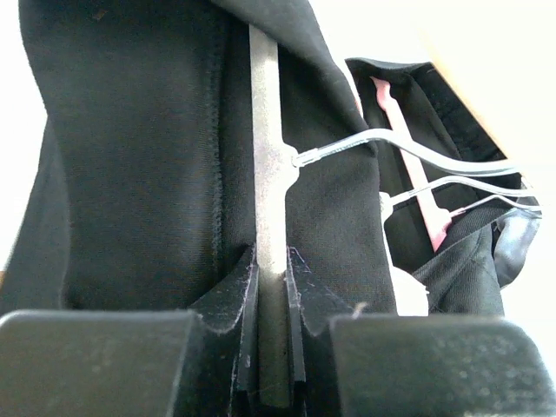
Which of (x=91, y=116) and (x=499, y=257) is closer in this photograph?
(x=91, y=116)

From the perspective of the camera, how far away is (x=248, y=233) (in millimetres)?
137

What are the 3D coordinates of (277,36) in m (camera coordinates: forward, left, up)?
(0.131, 0.001, 0.068)

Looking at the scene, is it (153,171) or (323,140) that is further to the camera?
(323,140)

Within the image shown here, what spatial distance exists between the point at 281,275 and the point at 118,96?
0.311 feet

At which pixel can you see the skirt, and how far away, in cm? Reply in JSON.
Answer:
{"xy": [148, 156], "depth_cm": 13.3}

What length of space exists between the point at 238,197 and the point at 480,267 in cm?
19.6

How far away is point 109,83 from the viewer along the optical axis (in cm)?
13.3

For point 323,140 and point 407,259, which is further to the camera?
point 407,259

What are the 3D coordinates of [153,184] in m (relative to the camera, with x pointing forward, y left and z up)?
(0.132, 0.049, 0.011)

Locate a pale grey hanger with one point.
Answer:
[270,174]

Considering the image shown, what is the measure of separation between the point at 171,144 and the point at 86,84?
0.041 metres

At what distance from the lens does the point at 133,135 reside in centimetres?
13.3

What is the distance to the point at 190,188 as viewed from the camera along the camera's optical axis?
0.131m

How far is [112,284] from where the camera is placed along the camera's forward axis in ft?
0.423

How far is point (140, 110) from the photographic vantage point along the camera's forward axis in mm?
134

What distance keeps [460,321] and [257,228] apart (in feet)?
0.310

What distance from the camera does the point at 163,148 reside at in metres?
0.133

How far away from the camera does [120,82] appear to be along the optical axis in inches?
5.25
